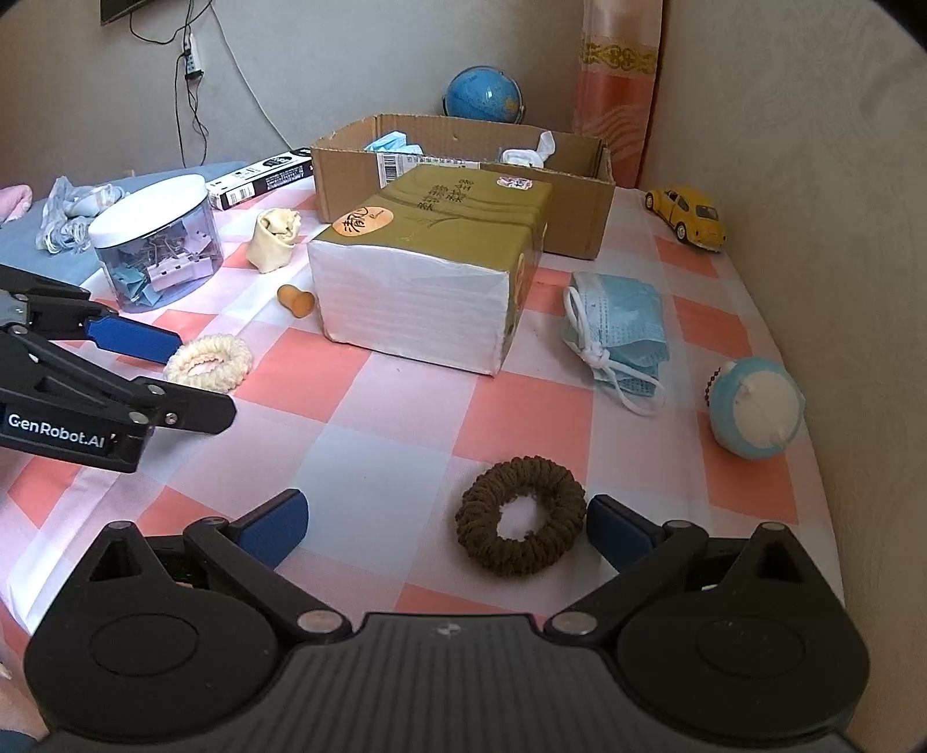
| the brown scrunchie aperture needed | 0.043 m. |
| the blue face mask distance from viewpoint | 0.188 m. |
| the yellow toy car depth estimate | 0.330 m. |
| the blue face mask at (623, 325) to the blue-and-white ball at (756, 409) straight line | 0.074 m. |
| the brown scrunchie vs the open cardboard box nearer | The brown scrunchie. |
